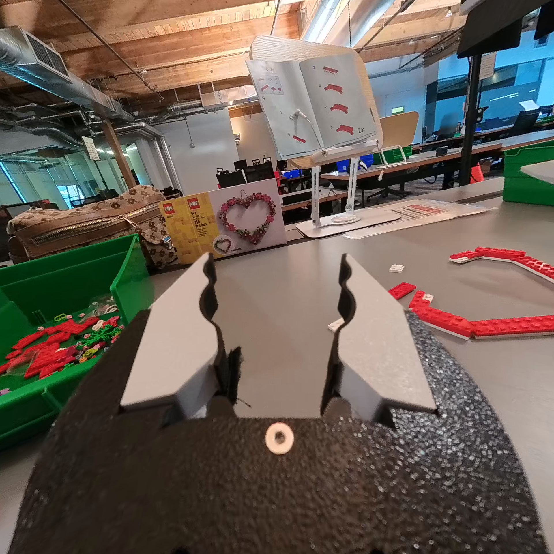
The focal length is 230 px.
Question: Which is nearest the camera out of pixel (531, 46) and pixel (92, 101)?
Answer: pixel (92, 101)

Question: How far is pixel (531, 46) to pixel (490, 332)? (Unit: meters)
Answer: 8.580

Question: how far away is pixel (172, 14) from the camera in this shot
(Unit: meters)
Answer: 3.255

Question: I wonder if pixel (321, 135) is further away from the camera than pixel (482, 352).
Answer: yep

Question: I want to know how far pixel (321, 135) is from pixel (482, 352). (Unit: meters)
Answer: 0.460

